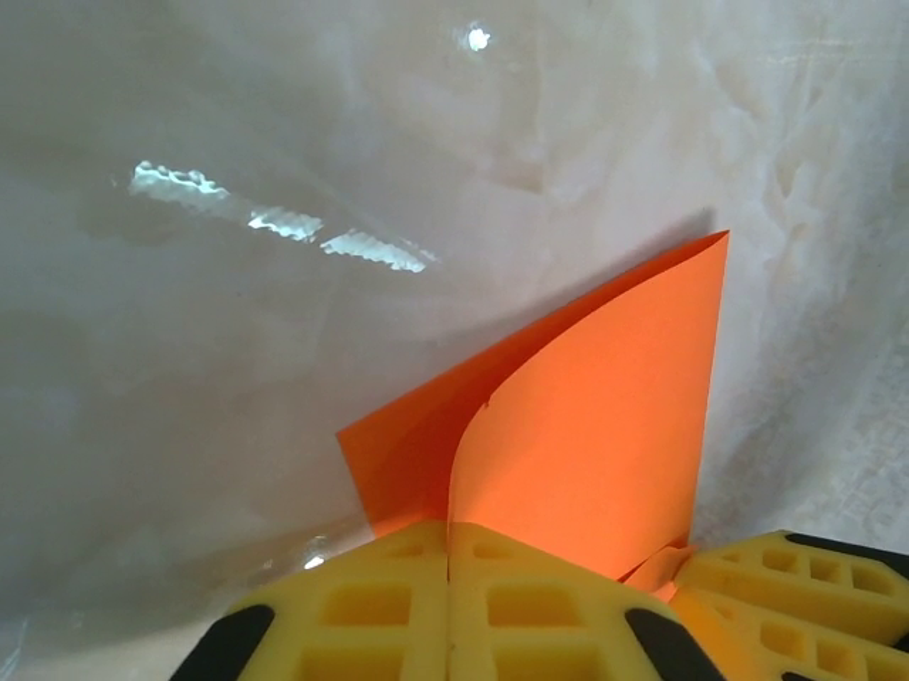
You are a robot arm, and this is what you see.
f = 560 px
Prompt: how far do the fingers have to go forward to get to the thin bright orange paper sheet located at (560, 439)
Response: approx. 1.0 in

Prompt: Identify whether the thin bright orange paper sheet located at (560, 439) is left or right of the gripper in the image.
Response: right

